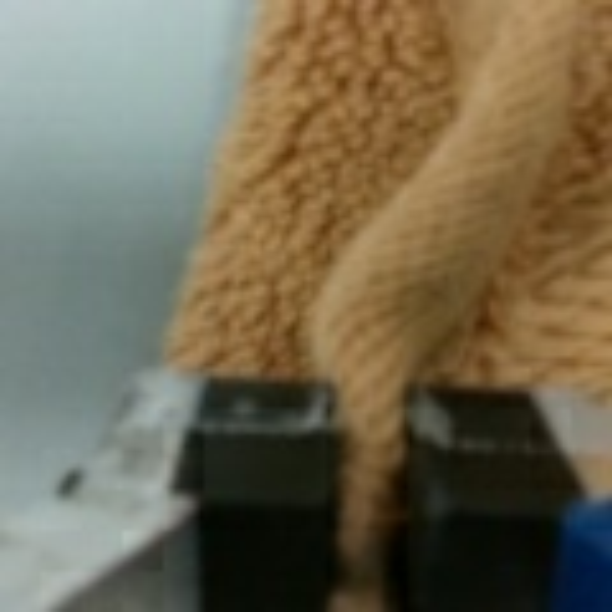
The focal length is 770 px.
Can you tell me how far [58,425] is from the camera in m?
0.090

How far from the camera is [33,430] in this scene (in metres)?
0.091
